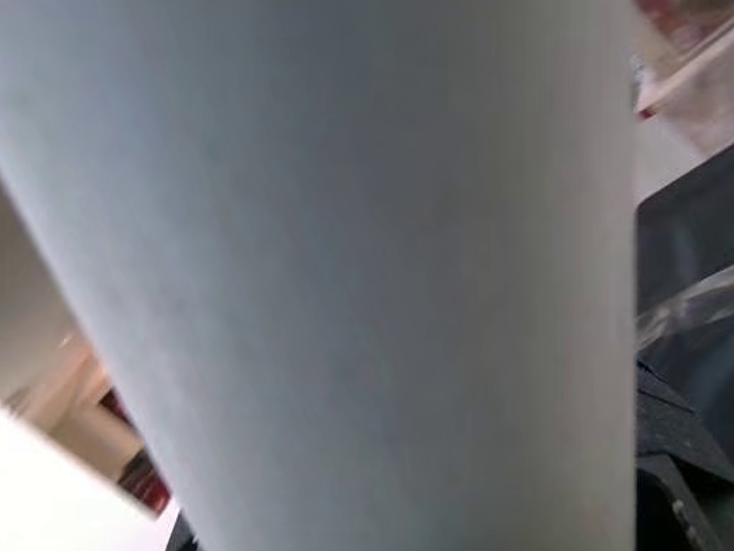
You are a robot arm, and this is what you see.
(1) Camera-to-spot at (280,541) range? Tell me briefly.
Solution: 61 millimeters or so.
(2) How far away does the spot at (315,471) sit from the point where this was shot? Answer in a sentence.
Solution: The camera is 56 millimeters from the spot at (315,471).
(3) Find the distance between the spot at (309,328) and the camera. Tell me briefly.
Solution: Looks like 50 millimeters.
